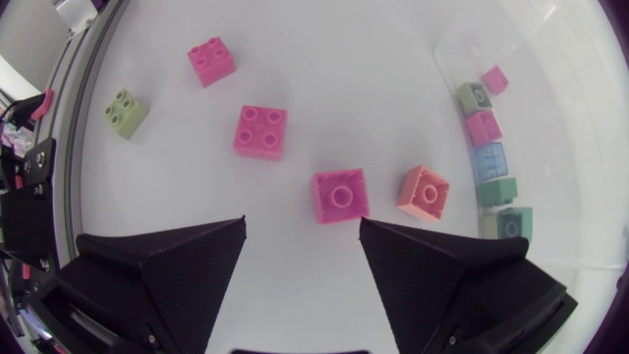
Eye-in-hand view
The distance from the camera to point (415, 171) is 15.0 cm.
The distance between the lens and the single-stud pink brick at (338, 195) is 13.7 cm.
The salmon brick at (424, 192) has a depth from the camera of 14.2 cm.
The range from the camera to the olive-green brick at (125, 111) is 13.3 cm.
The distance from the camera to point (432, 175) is 14.4 cm.
